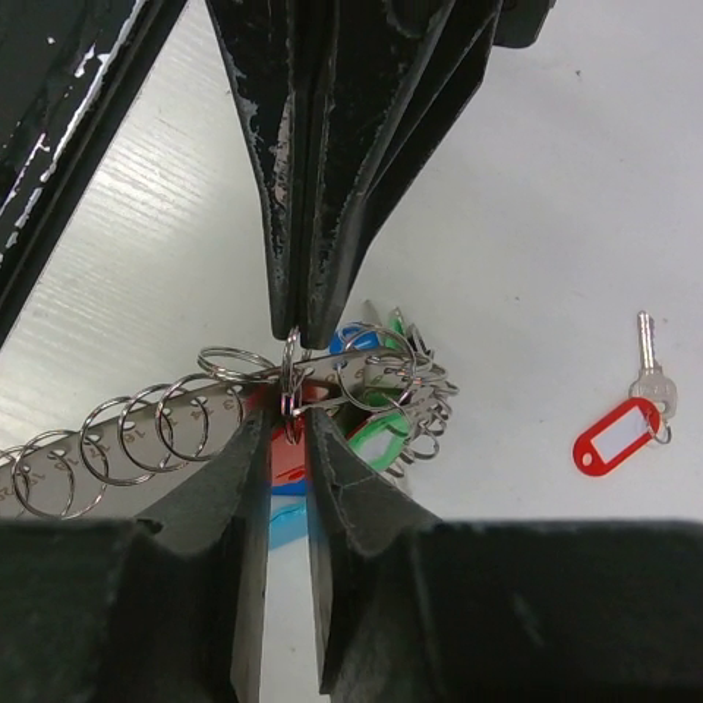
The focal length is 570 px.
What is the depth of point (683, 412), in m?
0.278
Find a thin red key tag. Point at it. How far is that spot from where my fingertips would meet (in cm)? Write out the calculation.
Where the fingertips would meet: at (288, 418), depth ≈ 14.9 cm
Thin red key tag: at (623, 431), depth ≈ 27.0 cm
Forward = object depth - fingertip depth = 27.0 - 14.9 = 12.1 cm
Right of the fingertips ≈ 15.7 cm
Down from the fingertips ≈ 2.0 cm
Distance = √(forward² + right² + down²) = √(12.1² + 15.7² + 2.0²) = 19.9 cm
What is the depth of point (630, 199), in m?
0.276
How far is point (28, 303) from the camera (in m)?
0.227
